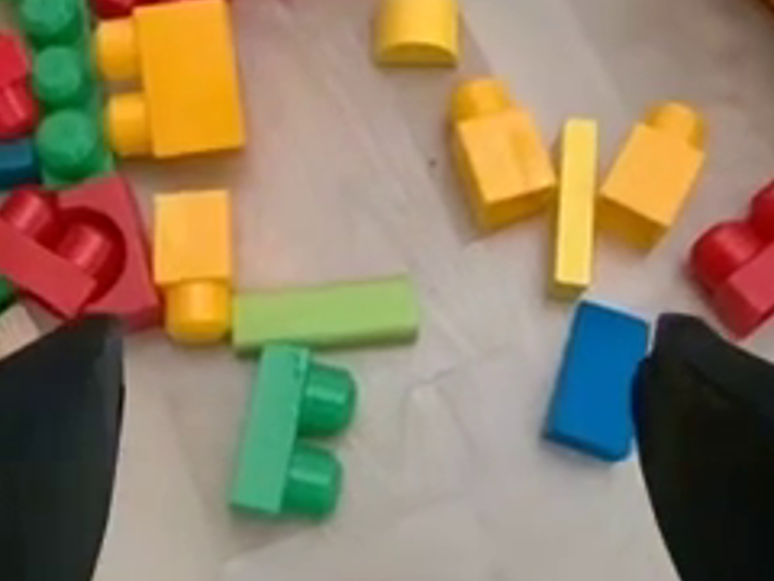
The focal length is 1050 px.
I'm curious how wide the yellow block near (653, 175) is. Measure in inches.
About 1.2 inches.

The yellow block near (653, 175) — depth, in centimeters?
About 42.2 centimeters.

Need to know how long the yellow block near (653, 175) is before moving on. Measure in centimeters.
About 6.0 centimeters.

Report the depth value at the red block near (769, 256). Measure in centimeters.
About 40.6 centimeters.

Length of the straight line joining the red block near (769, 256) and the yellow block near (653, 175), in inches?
About 2.1 inches.

